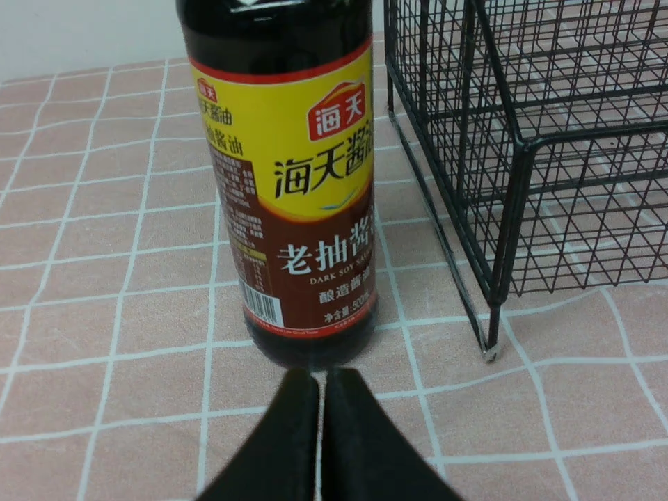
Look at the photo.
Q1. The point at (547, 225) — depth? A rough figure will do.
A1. around 35 centimeters

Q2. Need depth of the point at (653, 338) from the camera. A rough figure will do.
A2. around 29 centimeters

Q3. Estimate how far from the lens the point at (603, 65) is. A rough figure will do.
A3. around 49 centimeters

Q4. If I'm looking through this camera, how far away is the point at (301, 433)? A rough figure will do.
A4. around 9 centimeters

